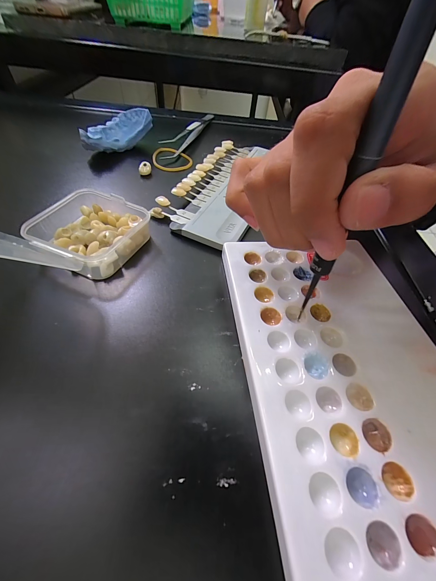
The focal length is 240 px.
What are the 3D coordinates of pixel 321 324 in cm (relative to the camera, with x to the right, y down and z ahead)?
(5.1, 1.7, 12.1)

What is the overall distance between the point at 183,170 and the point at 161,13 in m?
0.31

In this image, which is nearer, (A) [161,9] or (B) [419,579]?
(B) [419,579]

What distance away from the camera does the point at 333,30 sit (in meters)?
0.49

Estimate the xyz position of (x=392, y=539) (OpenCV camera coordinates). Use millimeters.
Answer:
(54, 77, 75)

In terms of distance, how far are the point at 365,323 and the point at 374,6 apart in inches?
26.41

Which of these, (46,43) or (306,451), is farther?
(46,43)

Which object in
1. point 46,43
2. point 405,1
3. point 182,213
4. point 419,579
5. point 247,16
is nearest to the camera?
point 419,579

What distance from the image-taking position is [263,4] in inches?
14.54

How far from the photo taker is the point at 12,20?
327mm

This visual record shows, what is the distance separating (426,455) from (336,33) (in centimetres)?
71.7

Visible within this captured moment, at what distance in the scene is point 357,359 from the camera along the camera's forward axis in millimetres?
110

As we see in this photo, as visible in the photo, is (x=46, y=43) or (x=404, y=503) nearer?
(x=404, y=503)

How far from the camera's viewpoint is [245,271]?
0.14 metres

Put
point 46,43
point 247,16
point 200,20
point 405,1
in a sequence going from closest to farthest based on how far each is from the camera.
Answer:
point 46,43, point 247,16, point 405,1, point 200,20

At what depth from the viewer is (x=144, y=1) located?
0.33 m

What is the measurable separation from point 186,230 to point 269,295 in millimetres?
74

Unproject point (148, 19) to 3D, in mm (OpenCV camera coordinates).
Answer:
(-102, -394, 354)

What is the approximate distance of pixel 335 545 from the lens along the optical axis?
0.235 feet

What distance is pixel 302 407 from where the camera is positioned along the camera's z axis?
98 mm

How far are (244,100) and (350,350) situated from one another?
40.9cm

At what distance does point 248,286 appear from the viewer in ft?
0.44
